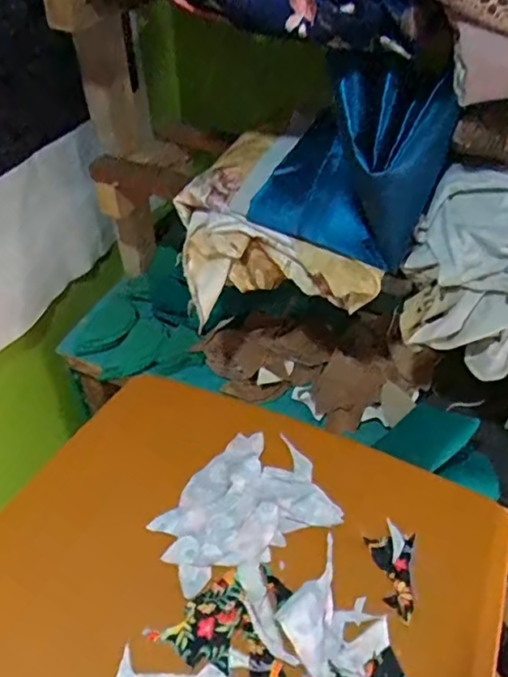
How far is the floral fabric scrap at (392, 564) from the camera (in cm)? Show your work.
Edges: (386, 519), (408, 622)
Real span ~ 10.0 cm
Span in pixels = sqrt((408 - 386)**2 + (622 - 519)**2) = 105 px
Focal length ~ 600 px
Depth = focal length * real span / span in pixels = 600 * 10.0 / 105 = 57.1 cm
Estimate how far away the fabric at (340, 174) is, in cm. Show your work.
Edges: (402, 58), (319, 247)
Real span ~ 21.5 cm
Span in pixels = sqrt((402 - 319)**2 + (247 - 58)**2) = 206 px
Depth = focal length * real span / span in pixels = 600 * 21.5 / 206 = 62.6 cm
